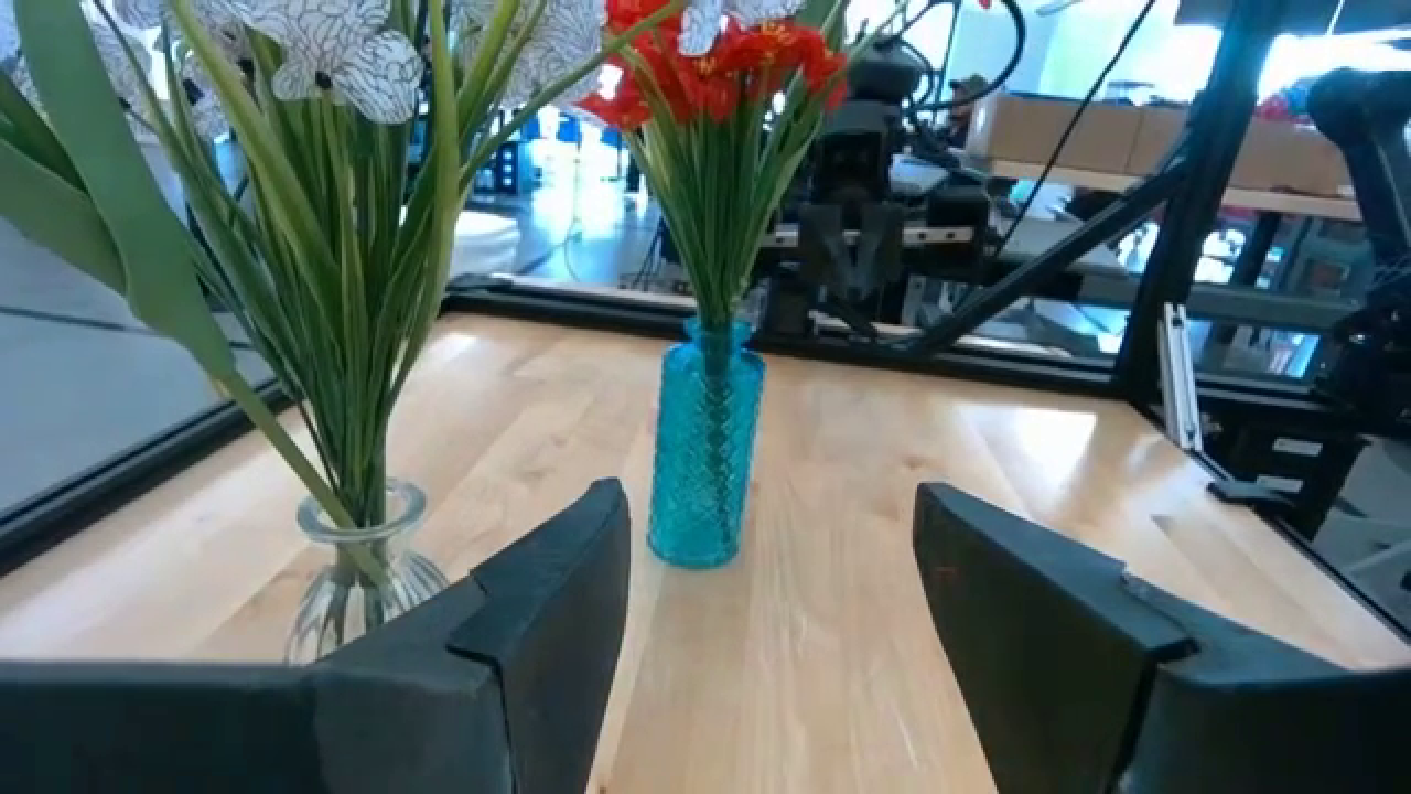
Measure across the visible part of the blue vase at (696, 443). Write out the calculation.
True size: about 5.2 cm
Endpoints: (655, 439), (753, 449)
Size in pixels = sqrt((753 - 655)^2 + (449 - 439)^2) = 99 px
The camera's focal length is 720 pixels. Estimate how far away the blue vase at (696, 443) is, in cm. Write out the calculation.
Distance from the camera = focal length * true size / size in pixels = 720 * 5.2 / 99 = 37.8 cm
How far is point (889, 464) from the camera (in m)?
0.536
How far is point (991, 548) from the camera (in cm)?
8.3
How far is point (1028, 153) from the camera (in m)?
2.133
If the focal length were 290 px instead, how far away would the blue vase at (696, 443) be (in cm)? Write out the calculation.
Distance from the camera = focal length * true size / size in pixels = 290 * 5.2 / 99 = 15.2 cm
